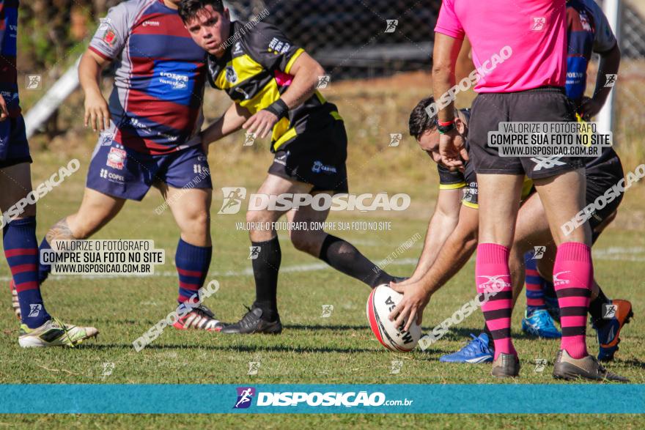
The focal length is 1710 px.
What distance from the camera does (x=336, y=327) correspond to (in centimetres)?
1162

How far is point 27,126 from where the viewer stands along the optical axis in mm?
28266

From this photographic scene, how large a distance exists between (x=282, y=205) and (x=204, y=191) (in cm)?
54

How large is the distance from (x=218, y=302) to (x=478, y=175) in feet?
17.5

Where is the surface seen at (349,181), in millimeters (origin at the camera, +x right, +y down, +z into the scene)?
(433, -545, 27594)

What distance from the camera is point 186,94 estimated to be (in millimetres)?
11742

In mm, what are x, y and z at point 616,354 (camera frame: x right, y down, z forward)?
(1737, 829, 10102)

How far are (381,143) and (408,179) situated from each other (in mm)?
1152

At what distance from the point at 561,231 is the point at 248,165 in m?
20.8

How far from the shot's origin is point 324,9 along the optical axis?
35.9 meters

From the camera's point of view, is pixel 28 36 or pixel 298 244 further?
pixel 28 36

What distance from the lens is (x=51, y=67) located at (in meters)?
31.1

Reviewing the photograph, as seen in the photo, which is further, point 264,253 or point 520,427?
point 264,253

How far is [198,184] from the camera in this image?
11.5 metres

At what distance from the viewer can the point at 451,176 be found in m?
10.3

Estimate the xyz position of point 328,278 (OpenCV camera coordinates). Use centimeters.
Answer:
(6, 60, 1600)

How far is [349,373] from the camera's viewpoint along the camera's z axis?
8523 millimetres

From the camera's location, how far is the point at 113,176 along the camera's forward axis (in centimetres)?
1152

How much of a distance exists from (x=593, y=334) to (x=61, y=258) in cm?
376

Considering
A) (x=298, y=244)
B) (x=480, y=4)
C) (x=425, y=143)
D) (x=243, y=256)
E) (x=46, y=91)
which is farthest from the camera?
(x=46, y=91)

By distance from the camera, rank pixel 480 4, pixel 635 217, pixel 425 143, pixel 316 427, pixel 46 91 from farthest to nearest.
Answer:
pixel 46 91, pixel 635 217, pixel 425 143, pixel 480 4, pixel 316 427

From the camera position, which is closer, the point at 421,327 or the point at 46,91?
the point at 421,327

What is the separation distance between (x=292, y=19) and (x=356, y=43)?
4.63 metres
